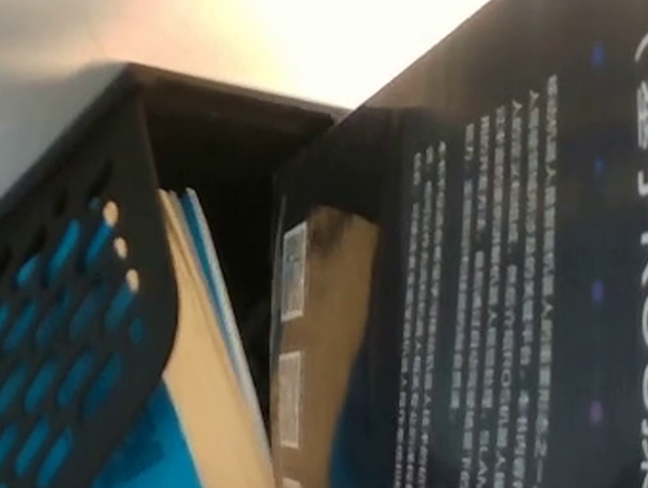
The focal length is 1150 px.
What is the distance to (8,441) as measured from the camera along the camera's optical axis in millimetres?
377

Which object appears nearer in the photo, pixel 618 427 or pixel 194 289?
pixel 618 427

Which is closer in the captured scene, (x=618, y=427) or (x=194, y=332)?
(x=618, y=427)

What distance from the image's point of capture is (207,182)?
16.20 inches

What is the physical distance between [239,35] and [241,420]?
0.372ft

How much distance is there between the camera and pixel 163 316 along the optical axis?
0.316 meters

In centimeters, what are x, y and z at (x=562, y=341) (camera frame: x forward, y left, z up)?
(14.1, -2.9, -1.2)

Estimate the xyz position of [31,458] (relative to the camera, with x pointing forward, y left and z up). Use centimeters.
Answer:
(36.4, 9.1, -6.7)

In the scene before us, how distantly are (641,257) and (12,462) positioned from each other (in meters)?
0.292

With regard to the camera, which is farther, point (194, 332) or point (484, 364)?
point (194, 332)

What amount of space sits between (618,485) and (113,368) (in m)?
0.229

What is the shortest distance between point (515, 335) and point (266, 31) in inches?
8.31

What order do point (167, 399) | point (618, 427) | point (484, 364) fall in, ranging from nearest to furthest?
point (618, 427) → point (484, 364) → point (167, 399)

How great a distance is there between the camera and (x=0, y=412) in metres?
0.382

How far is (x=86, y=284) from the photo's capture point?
348mm

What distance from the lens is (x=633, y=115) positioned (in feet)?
0.428

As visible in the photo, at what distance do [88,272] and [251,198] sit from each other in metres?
0.088

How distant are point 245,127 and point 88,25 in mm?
79

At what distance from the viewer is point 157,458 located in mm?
327

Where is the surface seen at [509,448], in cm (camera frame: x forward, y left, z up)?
(15.1, -2.4, -2.7)

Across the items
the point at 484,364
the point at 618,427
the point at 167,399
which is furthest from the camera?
the point at 167,399

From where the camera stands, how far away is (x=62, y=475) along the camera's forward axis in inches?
13.70

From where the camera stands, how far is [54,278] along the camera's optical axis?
1.190 feet
